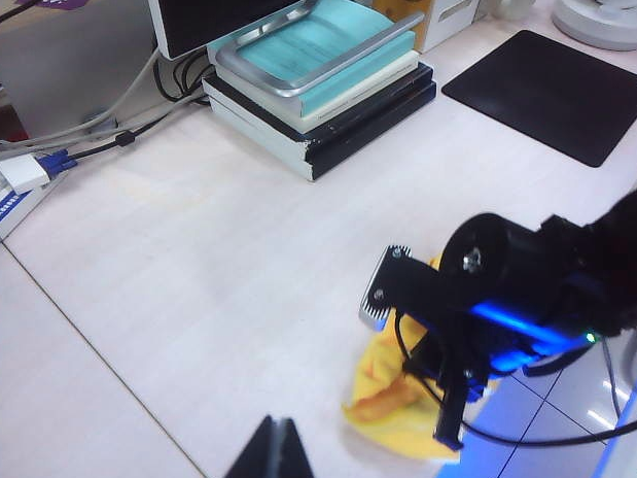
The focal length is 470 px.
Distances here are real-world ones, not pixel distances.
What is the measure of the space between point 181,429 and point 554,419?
111.8cm

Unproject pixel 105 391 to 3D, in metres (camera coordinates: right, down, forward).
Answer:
(-0.194, 0.139, 0.430)

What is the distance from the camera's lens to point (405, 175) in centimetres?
64.1

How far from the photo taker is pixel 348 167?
645mm

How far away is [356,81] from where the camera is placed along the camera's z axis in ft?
2.118

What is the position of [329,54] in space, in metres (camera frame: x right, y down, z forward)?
(0.016, -0.253, 0.640)

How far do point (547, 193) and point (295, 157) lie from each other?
0.345 m

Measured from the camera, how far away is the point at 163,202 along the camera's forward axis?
0.583 meters

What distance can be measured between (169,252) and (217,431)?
21.1 centimetres

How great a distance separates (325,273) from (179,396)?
0.196m

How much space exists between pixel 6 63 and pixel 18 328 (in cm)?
29.4

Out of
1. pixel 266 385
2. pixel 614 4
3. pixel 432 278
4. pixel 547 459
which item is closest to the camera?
pixel 432 278

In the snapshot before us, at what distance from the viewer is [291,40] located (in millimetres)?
657

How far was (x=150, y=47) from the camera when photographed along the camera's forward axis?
63.8 cm

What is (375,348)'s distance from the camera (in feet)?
1.455

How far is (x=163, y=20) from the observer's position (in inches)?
17.24

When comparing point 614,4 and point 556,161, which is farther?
point 614,4

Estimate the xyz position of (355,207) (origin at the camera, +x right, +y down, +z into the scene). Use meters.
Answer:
(0.047, -0.040, 0.596)

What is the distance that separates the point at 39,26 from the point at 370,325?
49.4 centimetres

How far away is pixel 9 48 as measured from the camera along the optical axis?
1.700ft

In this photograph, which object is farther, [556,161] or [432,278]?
[556,161]

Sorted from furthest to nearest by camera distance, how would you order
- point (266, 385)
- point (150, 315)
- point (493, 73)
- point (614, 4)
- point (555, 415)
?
point (555, 415) > point (614, 4) > point (493, 73) > point (150, 315) > point (266, 385)

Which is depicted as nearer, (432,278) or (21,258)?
(432,278)
